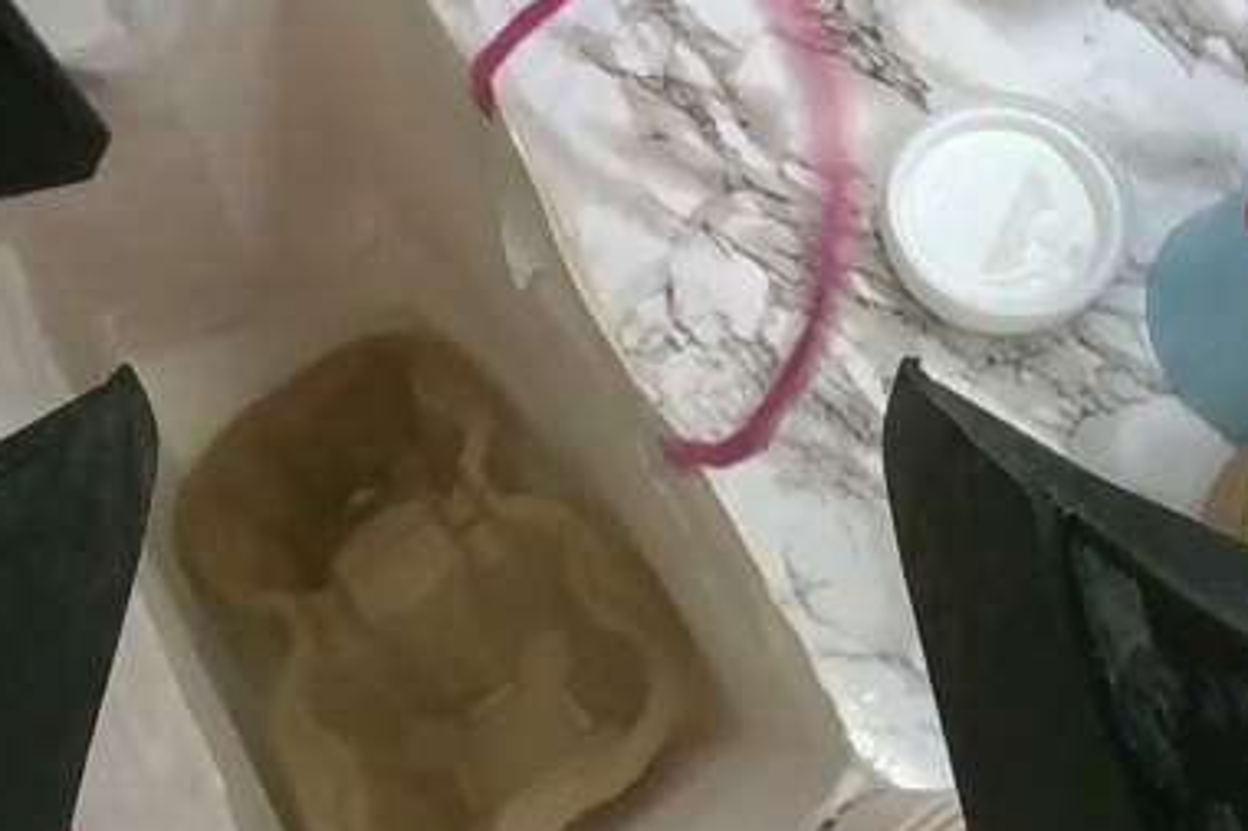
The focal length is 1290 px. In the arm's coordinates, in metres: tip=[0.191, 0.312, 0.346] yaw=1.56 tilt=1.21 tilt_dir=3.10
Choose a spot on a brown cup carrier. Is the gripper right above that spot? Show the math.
Brown cup carrier: at (487, 665)
Where the gripper would land: (480, 585)
Gap right in the image ≈ 0.002 m
Gap up in the image ≈ -0.022 m
Image right, in the arm's axes = (cos(yaw), sin(yaw)) = (cos(1.56), sin(1.56)) = (0.011, 1.000)
Image up, in the arm's axes = (-sin(yaw), cos(yaw)) = (-1.000, 0.011)
Move = gap right × image right + gap up × image up = 0.002 × (0.011, 1.000) + (-0.022) × (-1.000, 0.011) = (0.022, 0.002) m
Target = tip + move = (0.191, 0.312) + (0.022, 0.002) = (0.213, 0.314) m
Distance to move = √(0.022² + 0.002²) = 0.022 m
Lined up (within 0.02 m)? 0.022 ≥ 0.02, so no
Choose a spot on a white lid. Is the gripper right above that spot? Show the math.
White lid: at (1006, 202)
Where the gripper would land: (480, 585)
Gap right in the image ≈ 0.203 m
Gap up in the image ≈ 0.148 m
Image right, in the arm's axes = (cos(yaw), sin(yaw)) = (cos(1.56), sin(1.56)) = (0.011, 1.000)
Image up, in the arm's axes = (-sin(yaw), cos(yaw)) = (-1.000, 0.011)
Move = gap right × image right + gap up × image up = 0.203 × (0.011, 1.000) + 0.148 × (-1.000, 0.011) = (-0.146, 0.205) m
Target = tip + move = (0.191, 0.312) + (-0.146, 0.205) = (0.045, 0.517) m
Distance to move = √((-0.146)² + 0.205²) = 0.252 m
Lined up (within 0.02 m)? 0.252 ≥ 0.02, so no
